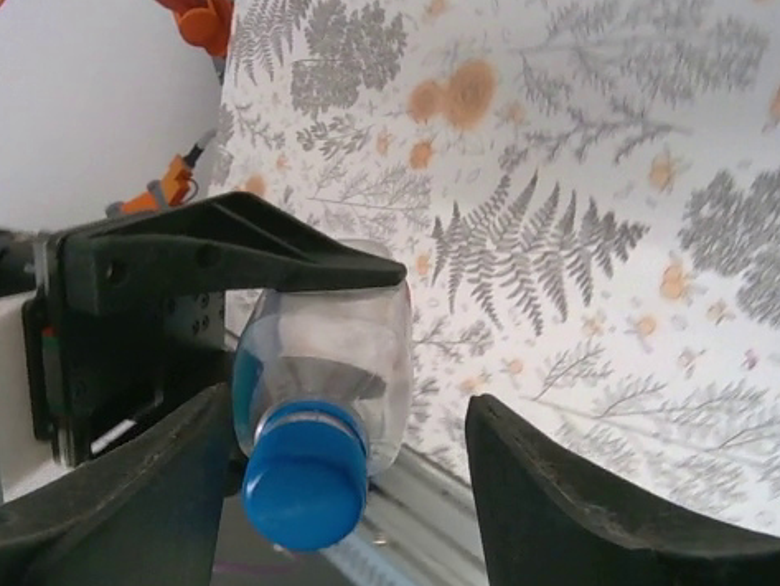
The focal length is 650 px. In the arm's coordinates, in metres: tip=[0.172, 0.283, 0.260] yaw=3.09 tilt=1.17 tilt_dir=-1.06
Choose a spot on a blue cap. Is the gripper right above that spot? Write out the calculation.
Blue cap: at (302, 471)
Going straight down, the gripper lands at: (768, 371)
Error right in the image ≈ -0.007 m
Error up in the image ≈ -0.015 m
Image right, in the arm's axes = (cos(yaw), sin(yaw)) = (cos(3.09), sin(3.09)) = (-0.999, 0.052)
Image up, in the arm's axes = (-sin(yaw), cos(yaw)) = (-0.052, -0.999)
Move = error right * image right + error up * image up = -0.007 * (-0.999, 0.052) + (-0.015) * (-0.052, -0.999) = (0.008, 0.015) m
New position = tip + move = (0.172, 0.283) + (0.008, 0.015) = (0.180, 0.298) m
Distance to move = sqrt(0.008^2 + 0.015^2) = 0.017 m
Lined up (within 0.02 m)? 0.017 < 0.02, so yes
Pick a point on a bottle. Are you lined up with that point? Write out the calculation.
Bottle: at (335, 349)
Going straight down, the gripper lands at: (768, 371)
Error right in the image ≈ -0.038 m
Error up in the image ≈ 0.012 m
Image right, in the arm's axes = (cos(yaw), sin(yaw)) = (cos(3.09), sin(3.09)) = (-0.999, 0.052)
Image up, in the arm's axes = (-sin(yaw), cos(yaw)) = (-0.052, -0.999)
Move = error right * image right + error up * image up = -0.038 * (-0.999, 0.052) + 0.012 * (-0.052, -0.999) = (0.037, -0.014) m
New position = tip + move = (0.172, 0.283) + (0.037, -0.014) = (0.209, 0.269) m
Distance to move = sqrt(0.037^2 + (-0.014)^2) = 0.040 m
Lined up (within 0.02 m)? 0.040 >= 0.02, so no
